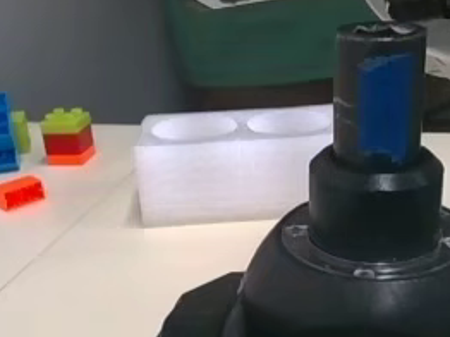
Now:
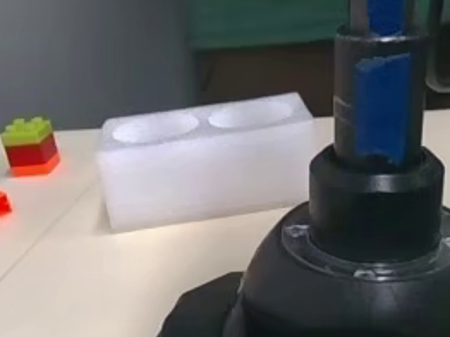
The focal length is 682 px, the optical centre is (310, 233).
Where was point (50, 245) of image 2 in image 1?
[81, 233]
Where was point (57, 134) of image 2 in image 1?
[95, 127]
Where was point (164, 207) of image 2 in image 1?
[196, 205]
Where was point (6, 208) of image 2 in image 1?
[39, 195]
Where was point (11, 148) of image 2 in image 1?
[48, 136]
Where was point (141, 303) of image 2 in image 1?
[168, 298]
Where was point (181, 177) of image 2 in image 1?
[215, 178]
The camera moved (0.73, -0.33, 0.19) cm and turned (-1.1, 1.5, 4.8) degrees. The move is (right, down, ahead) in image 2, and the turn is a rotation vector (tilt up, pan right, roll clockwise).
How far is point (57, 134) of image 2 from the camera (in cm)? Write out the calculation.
In image 1: (95, 127)
Lens distortion: small
Without the rotation = (95, 127) rotated by (1.1, -1.5, -4.8) degrees = (66, 132)
Disparity in x = 66 - 57 = 9 px, too small to triangulate
Depth ~ 66.4 cm
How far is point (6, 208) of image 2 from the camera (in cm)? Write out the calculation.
In image 1: (39, 195)
Lens distortion: small
Without the rotation = (39, 195) rotated by (1.1, -1.5, -4.8) degrees = (15, 205)
Disparity in x = 15 - 6 = 9 px, too small to triangulate
Depth ~ 49.4 cm
